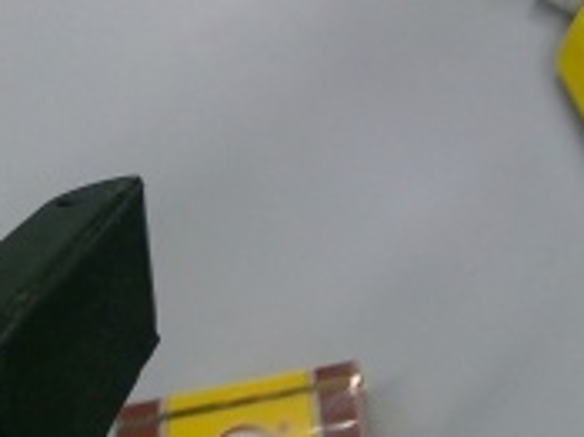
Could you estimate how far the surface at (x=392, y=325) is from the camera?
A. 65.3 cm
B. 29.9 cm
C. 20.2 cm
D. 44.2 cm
C

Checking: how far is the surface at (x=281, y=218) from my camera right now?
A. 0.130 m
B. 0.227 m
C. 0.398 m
B

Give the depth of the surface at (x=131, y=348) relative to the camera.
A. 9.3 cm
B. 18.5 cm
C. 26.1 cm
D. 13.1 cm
A

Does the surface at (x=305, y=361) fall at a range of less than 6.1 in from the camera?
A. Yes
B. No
B

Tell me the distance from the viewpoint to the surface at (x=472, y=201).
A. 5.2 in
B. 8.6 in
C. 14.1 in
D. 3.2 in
B

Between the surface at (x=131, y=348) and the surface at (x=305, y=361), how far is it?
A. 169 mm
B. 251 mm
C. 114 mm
C

